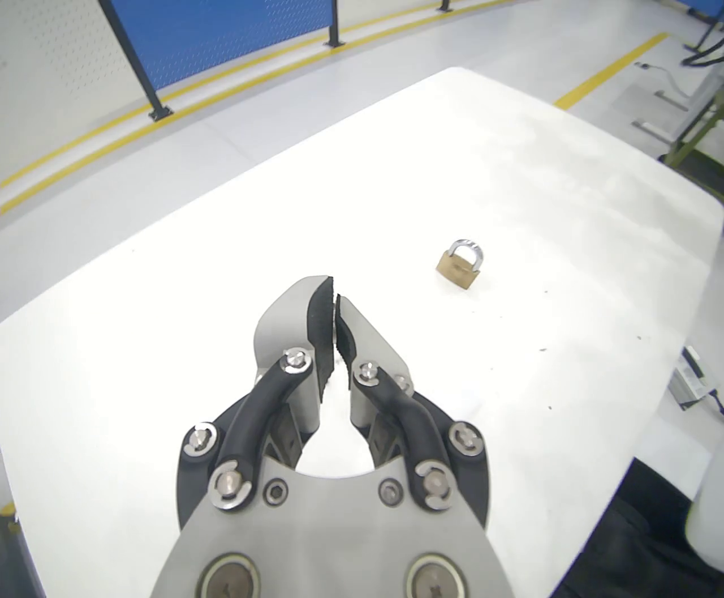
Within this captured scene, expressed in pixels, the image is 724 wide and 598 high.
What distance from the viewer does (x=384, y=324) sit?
0.30 metres

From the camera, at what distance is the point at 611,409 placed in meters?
0.25

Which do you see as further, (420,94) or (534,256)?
(420,94)

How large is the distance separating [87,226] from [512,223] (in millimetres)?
1707

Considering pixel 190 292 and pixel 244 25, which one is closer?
pixel 190 292

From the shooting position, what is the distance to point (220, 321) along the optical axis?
1.025ft

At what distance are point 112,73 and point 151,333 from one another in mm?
1970

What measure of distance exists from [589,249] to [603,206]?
9.8 cm

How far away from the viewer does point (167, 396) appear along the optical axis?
27.6cm

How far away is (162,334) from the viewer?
1.006 feet

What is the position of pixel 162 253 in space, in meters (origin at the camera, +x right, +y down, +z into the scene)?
(-0.244, -0.065, 0.360)

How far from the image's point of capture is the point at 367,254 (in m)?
0.35

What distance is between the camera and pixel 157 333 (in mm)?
308

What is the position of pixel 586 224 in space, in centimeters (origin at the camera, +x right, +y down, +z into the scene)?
(34.4, -10.9, 36.2)

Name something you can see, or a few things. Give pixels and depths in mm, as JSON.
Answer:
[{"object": "brass padlock", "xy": [459, 264], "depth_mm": 306}]

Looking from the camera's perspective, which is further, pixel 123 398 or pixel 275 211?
pixel 275 211

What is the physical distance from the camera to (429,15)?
2.31m

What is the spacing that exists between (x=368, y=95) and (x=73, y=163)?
5.867ft
